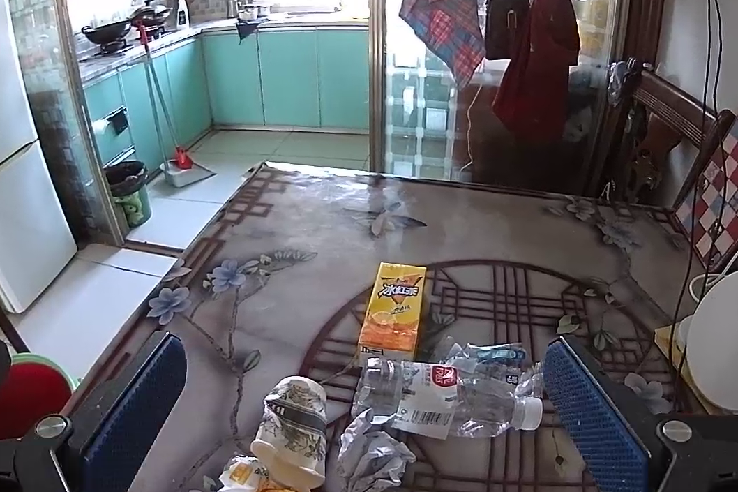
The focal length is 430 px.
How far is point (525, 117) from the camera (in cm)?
107.1
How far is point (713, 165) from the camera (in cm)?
56.2
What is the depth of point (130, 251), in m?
1.790
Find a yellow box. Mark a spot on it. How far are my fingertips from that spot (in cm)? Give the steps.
Where the fingertips would meet: at (363, 331), depth ≈ 12.9 cm
Yellow box: at (390, 328), depth ≈ 42.6 cm
Ahead = object depth - fingertip depth = 42.6 - 12.9 = 29.7 cm
Right of the fingertips ≈ 3.1 cm
Down from the fingertips ≈ 8.1 cm
Total distance = √(ahead² + right² + down²) = √(29.7² + 3.1² + 8.1²) = 30.9 cm
